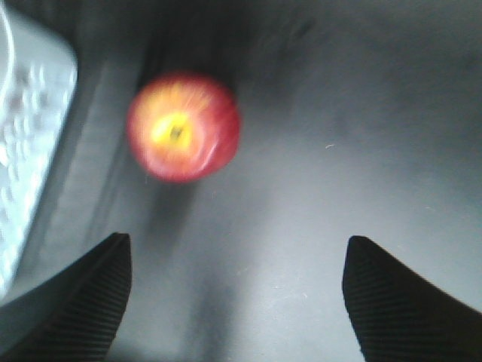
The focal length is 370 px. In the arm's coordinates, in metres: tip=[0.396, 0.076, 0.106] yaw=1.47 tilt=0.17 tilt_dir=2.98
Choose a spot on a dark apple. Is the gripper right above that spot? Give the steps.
Dark apple: at (183, 117)
Spot straight below the gripper: (236, 158)
Gap right in the image ≈ -0.036 m
Gap up in the image ≈ 0.038 m
Image right, in the arm's axes = (cos(yaw), sin(yaw)) = (cos(1.47), sin(1.47)) = (0.101, 0.995)
Image up, in the arm's axes = (-sin(yaw), cos(yaw)) = (-0.995, 0.101)
Move = gap right × image right + gap up × image up = -0.036 × (0.101, 0.995) + 0.038 × (-0.995, 0.101) = (-0.041, -0.032) m
Target = tip + move = (0.396, 0.076) + (-0.041, -0.032) = (0.355, 0.044) m
Distance to move = √((-0.041)² + (-0.032)²) = 0.052 m
Lined up (within 0.02 m)? 0.052 ≥ 0.02, so no
